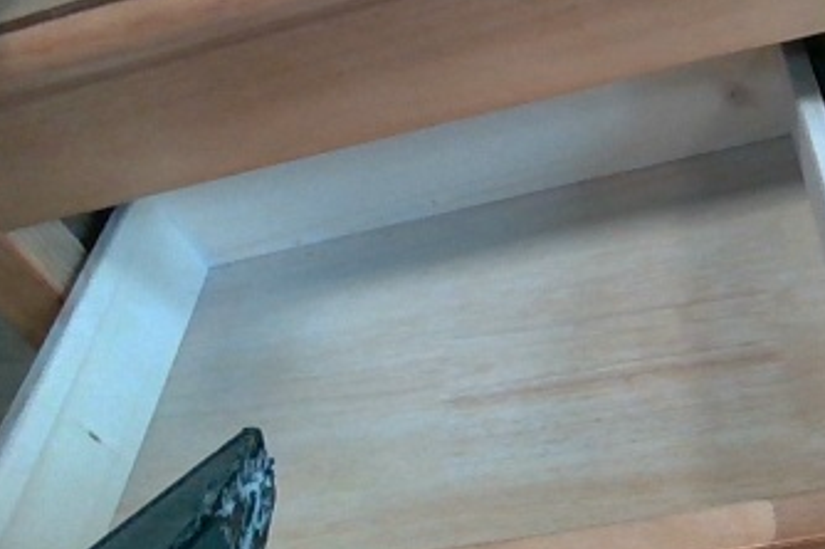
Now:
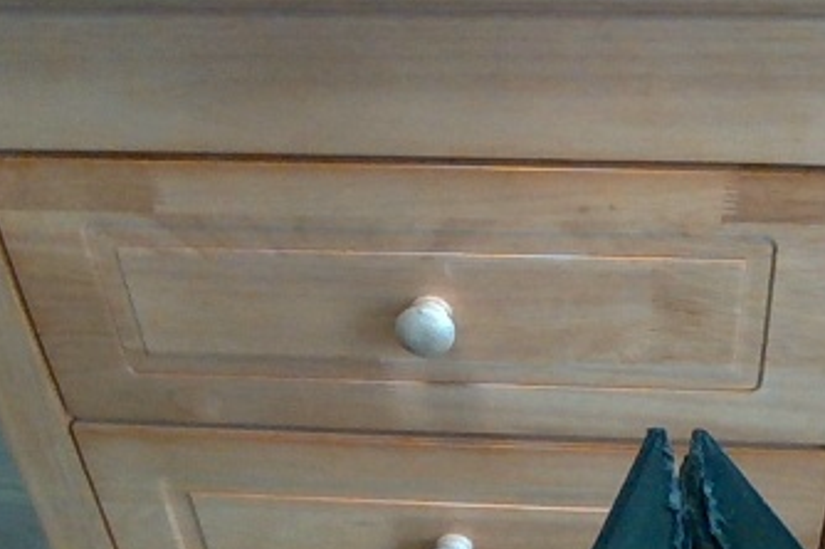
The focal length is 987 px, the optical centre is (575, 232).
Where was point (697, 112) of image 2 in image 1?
[633, 28]
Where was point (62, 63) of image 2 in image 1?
[48, 141]
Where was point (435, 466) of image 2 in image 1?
hidden
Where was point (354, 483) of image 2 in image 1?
hidden
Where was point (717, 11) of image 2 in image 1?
out of view
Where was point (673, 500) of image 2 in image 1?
on the gripper
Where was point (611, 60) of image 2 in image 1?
[533, 4]
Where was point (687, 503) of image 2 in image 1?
on the gripper
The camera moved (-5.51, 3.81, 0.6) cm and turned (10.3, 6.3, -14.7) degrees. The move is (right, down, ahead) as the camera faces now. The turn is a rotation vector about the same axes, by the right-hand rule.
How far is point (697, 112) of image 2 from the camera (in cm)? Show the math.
In image 1: (633, 28)
Lens distortion: small
With the camera's turn undone = (633, 28) rotated by (-10.3, -6.3, 14.7) degrees = (552, 214)
Shift in x = 552 - 697 = -145 px
Pixels from centre = 552 - 575 = -23 px
Depth = (focal length * move right - pixels from centre * move ahead) / shift = (987 * (-5.51) - (-23) * 0.6) / (-145) = (-5438.37 - (-13.8)) / (-145) = -5424.57 / (-145) = 37.4 cm
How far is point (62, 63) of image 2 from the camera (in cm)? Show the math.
In image 1: (48, 141)
Lens distortion: small
With the camera's turn undone = (48, 141) rotated by (-10.3, -6.3, 14.7) degrees = (-71, 165)
Shift in x = -71 - 62 = -133 px
Pixels from centre = -71 - 575 = -646 px
Depth = (focal length * move right - pixels from centre * move ahead) / shift = (987 * (-5.51) - (-646) * 0.6) / (-133) = (-5438.37 - (-387.6)) / (-133) = -5050.77 / (-133) = 38.0 cm
